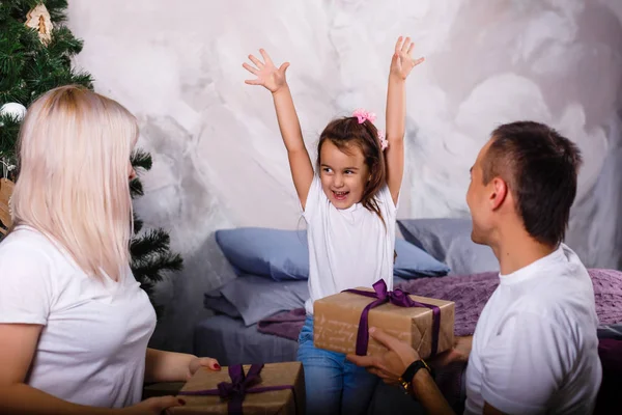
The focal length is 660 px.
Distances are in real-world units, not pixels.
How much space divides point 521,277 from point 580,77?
11.8 feet

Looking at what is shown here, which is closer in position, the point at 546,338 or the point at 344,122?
the point at 546,338

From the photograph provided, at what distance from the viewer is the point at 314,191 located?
2061mm

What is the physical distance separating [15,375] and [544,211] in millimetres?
991

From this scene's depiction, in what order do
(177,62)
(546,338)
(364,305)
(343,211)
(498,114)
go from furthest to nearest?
(498,114), (177,62), (343,211), (364,305), (546,338)

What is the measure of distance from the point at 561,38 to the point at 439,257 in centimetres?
183

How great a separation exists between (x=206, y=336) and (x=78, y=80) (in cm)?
119

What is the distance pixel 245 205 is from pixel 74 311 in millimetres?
2226

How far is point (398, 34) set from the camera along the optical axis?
12.4ft

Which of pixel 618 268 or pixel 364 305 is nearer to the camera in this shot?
pixel 364 305

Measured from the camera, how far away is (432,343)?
148cm

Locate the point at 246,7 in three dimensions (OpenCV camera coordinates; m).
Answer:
(-0.34, -1.03, 3.41)

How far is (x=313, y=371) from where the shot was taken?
5.95 ft

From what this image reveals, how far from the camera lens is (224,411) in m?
1.21

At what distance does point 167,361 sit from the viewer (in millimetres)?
1606

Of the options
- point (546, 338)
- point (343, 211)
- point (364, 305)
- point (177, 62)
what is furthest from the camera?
point (177, 62)

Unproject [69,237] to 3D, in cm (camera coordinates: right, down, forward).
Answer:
(-47, 6, 129)

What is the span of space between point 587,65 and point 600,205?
954 mm

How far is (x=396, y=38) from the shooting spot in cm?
377

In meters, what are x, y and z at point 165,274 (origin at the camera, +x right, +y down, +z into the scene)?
(-0.74, 0.34, 3.36)

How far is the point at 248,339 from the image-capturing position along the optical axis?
2.71 meters

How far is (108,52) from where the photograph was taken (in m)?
3.17

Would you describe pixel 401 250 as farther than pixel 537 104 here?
No
